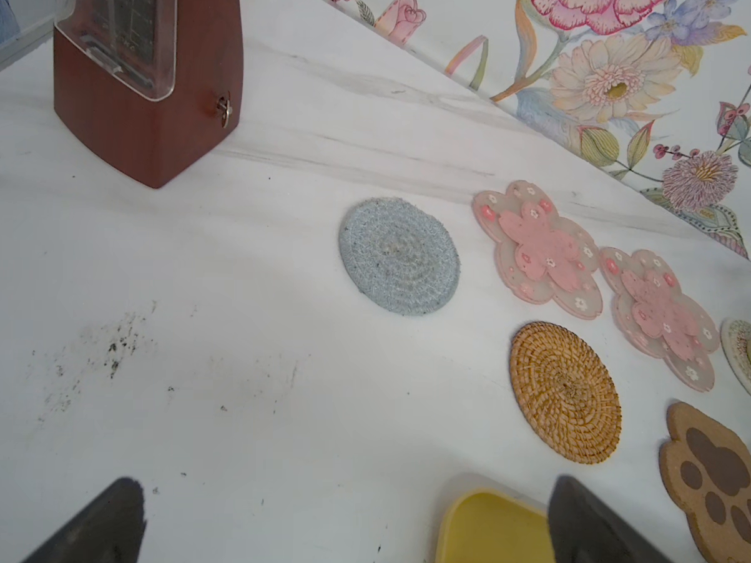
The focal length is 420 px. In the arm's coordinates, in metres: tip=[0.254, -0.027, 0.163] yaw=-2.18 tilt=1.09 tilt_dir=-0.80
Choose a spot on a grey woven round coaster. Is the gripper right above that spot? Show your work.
Grey woven round coaster: pixel (396, 244)
Spot straight below the gripper: (238, 540)
Gap right in the picture ≈ 0.102 m
Gap up in the picture ≈ 0.196 m
Picture right, in the arm's axes = (cos(yaw), sin(yaw)) = (cos(-2.18), sin(-2.18)) = (-0.572, -0.820)
Picture up, in the arm's axes = (-sin(yaw), cos(yaw)) = (0.820, -0.572)
Move = gap right * picture right + gap up * picture up = 0.102 * (-0.572, -0.820) + 0.196 * (0.820, -0.572) = (0.102, -0.196) m
Target = tip + move = (0.254, -0.027) + (0.102, -0.196) = (0.356, -0.223) m
Distance to move = sqrt(0.102^2 + (-0.196)^2) = 0.221 m
Lined up (within 0.02 m)? 0.221 >= 0.02, so no
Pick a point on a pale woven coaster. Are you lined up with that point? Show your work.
Pale woven coaster: pixel (562, 385)
Spot straight below the gripper: (238, 540)
Gap right in the picture ≈ 0.245 m
Gap up in the picture ≈ 0.101 m
Picture right, in the arm's axes = (cos(yaw), sin(yaw)) = (cos(-2.18), sin(-2.18)) = (-0.572, -0.820)
Picture up, in the arm's axes = (-sin(yaw), cos(yaw)) = (0.820, -0.572)
Move = gap right * picture right + gap up * picture up = 0.245 * (-0.572, -0.820) + 0.101 * (0.820, -0.572) = (-0.057, -0.259) m
Target = tip + move = (0.254, -0.027) + (-0.057, -0.259) = (0.197, -0.286) m
Distance to move = sqrt((-0.057)^2 + (-0.259)^2) = 0.265 m
Lined up (within 0.02 m)? 0.265 >= 0.02, so no
